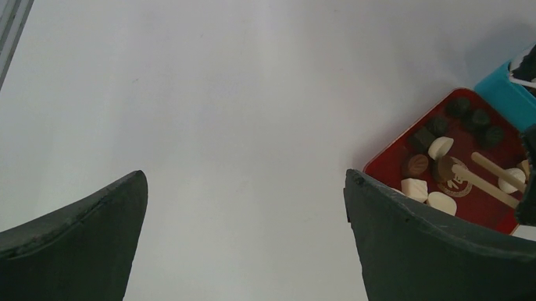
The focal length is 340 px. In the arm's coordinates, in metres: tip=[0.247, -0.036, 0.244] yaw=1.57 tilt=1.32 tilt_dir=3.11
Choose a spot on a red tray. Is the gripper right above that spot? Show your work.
Red tray: pixel (482, 210)
Going straight down, the gripper lands at: (222, 246)
Gap right in the image: about 0.323 m
Gap up in the image: about 0.045 m
Image right, in the arm's axes = (cos(yaw), sin(yaw)) = (cos(1.57), sin(1.57)) = (0.001, 1.000)
Image up, in the arm's axes = (-sin(yaw), cos(yaw)) = (-1.000, 0.001)
Move = gap right * image right + gap up * image up = 0.323 * (0.001, 1.000) + 0.045 * (-1.000, 0.001) = (-0.045, 0.323) m
Goal = tip + move = (0.247, -0.036) + (-0.045, 0.323) = (0.202, 0.287) m
Length of the move = sqrt((-0.045)^2 + 0.323^2) = 0.326 m
Lined up (within 0.02 m)? 0.326 >= 0.02, so no
